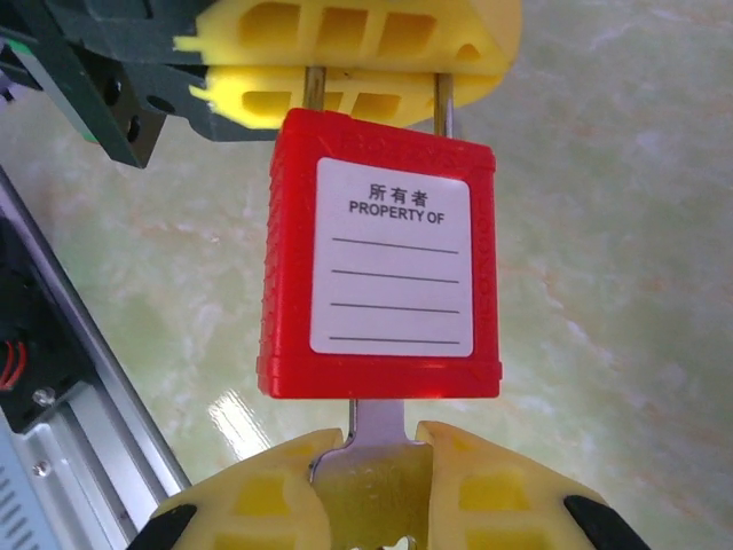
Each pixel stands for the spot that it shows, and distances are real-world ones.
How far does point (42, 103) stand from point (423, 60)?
1.696 ft

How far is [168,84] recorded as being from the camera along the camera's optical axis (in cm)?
8.4

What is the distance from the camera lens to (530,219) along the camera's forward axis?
0.313m

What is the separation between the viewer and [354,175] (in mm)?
71

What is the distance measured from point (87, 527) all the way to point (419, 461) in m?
0.333

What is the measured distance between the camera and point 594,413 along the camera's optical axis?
0.268 metres

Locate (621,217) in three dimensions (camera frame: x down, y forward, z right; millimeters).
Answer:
(-40, 302, 172)

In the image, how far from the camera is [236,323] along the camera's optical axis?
0.330 m

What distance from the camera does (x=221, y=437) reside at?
305 millimetres

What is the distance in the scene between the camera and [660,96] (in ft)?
1.064

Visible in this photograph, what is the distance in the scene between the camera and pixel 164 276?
1.165 ft

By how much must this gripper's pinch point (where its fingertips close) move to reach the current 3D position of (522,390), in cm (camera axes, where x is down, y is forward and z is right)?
(3.5, 18.6, 9.4)

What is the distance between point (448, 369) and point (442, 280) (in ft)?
0.048

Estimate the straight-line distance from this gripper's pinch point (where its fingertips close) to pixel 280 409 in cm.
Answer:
22.7

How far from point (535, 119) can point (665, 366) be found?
0.194 m

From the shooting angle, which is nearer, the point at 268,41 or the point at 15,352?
the point at 268,41

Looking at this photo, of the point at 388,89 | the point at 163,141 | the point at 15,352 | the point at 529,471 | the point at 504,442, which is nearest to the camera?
the point at 529,471

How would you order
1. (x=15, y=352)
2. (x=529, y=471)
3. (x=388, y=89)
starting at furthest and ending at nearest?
(x=15, y=352)
(x=388, y=89)
(x=529, y=471)

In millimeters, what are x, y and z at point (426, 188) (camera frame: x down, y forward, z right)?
(-15, 75, 10)

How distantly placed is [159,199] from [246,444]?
8.60 inches

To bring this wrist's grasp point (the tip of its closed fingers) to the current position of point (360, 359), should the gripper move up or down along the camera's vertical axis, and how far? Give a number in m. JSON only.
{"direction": "up", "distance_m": 0.024}

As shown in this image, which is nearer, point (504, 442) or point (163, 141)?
point (504, 442)

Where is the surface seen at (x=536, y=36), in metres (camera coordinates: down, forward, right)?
(-0.196, 0.361, 0.136)

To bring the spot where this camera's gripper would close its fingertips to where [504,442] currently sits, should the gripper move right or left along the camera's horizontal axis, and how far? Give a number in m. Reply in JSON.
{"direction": "right", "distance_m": 0.081}

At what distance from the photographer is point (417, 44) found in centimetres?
8.0

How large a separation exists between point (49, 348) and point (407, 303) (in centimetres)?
37.4

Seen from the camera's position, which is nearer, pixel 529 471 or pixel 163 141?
pixel 529 471
